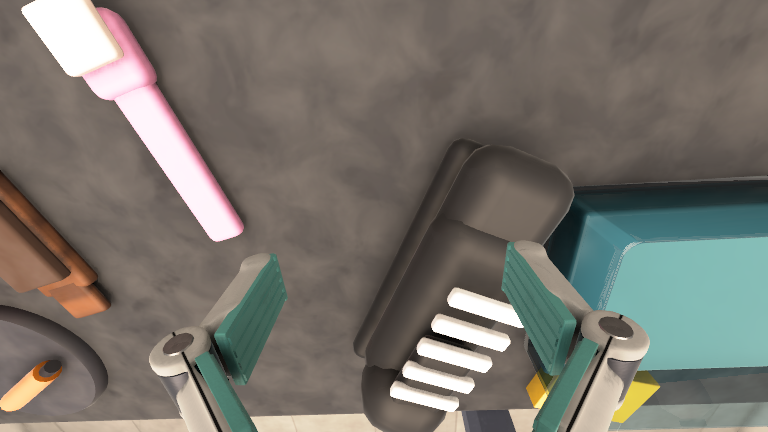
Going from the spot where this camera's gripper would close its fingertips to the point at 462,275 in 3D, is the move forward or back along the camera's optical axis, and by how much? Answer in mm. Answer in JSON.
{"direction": "forward", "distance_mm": 95}

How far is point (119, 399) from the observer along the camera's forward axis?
1.463ft

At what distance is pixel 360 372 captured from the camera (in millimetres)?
413

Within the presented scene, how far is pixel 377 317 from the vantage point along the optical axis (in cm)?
33.2

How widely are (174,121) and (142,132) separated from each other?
27 mm

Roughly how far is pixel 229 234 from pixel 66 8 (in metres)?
0.191

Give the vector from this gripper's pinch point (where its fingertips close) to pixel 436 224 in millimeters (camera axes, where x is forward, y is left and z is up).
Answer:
(105, -38, 17)

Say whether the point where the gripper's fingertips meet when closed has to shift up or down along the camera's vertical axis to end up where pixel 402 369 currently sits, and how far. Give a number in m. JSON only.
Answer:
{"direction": "down", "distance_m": 0.107}

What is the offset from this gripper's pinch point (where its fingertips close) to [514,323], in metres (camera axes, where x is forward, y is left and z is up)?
(0.080, -0.088, -0.052)

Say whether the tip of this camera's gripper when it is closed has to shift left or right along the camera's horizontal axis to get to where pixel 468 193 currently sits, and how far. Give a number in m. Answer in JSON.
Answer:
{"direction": "right", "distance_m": 0.057}

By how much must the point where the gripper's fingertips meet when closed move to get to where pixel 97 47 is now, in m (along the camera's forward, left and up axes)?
(0.077, 0.201, 0.140)

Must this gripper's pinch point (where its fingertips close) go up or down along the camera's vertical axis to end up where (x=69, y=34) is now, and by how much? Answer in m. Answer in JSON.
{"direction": "up", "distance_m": 0.147}

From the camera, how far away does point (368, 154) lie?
277 mm

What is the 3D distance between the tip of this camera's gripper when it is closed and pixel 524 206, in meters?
0.127

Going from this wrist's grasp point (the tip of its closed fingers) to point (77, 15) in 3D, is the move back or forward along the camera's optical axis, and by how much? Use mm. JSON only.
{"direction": "forward", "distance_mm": 68}

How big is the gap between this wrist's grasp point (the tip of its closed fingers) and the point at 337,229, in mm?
186

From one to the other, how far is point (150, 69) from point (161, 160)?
0.072m

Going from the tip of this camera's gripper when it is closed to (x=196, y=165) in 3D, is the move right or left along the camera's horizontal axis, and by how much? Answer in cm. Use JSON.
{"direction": "left", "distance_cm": 16.7}

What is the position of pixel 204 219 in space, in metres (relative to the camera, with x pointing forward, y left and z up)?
(0.289, 0.169, -0.003)

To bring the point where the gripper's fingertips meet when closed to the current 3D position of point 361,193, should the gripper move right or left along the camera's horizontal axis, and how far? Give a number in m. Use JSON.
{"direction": "left", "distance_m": 0.025}
